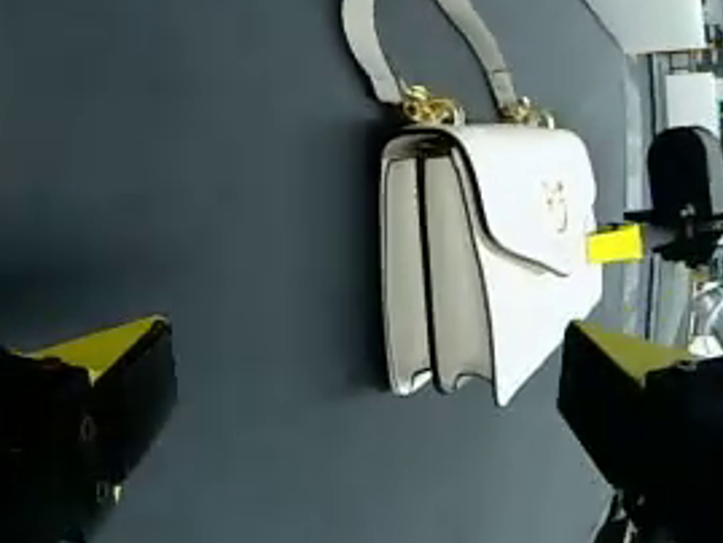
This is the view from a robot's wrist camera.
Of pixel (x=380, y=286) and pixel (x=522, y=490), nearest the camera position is pixel (x=380, y=286).
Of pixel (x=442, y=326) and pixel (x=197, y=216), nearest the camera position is pixel (x=197, y=216).
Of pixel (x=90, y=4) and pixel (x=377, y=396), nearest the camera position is pixel (x=90, y=4).
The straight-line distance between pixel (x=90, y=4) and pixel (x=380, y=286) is 192 mm.
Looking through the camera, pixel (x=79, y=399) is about 77 mm away.
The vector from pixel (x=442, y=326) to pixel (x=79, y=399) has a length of 213 mm.
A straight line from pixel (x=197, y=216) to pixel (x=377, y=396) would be 150 mm long.
